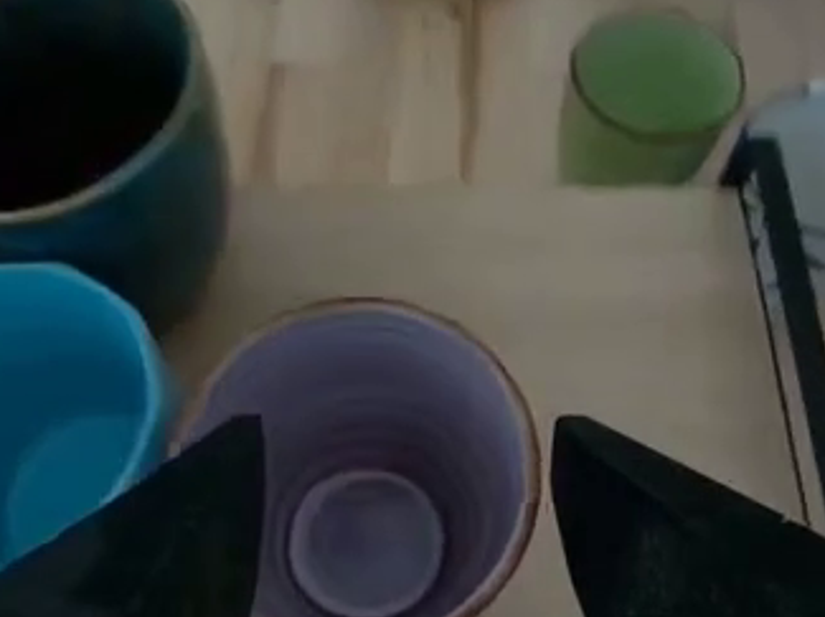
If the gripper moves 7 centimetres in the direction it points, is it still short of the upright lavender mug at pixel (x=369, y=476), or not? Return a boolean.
true
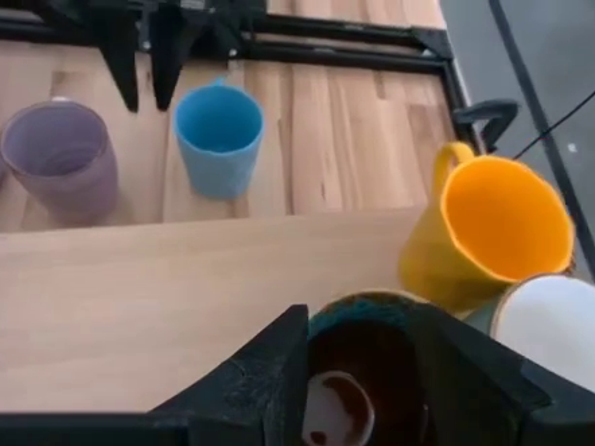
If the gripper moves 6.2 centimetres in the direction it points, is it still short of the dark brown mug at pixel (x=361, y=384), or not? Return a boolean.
true
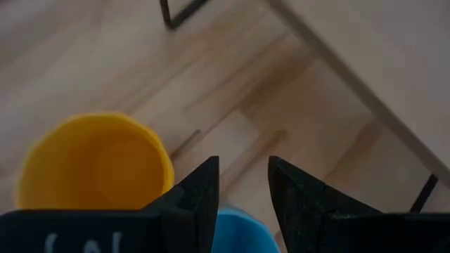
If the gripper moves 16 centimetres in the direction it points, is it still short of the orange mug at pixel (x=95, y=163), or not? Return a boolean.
false
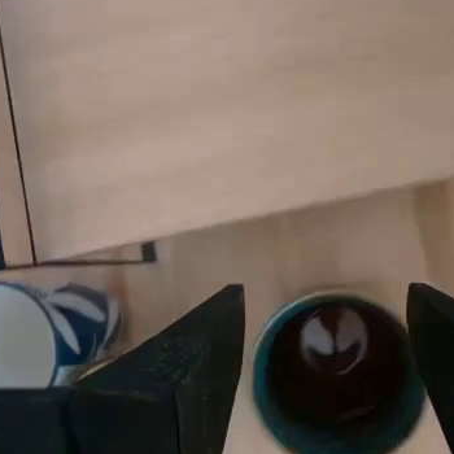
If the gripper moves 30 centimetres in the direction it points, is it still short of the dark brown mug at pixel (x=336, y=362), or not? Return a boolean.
false
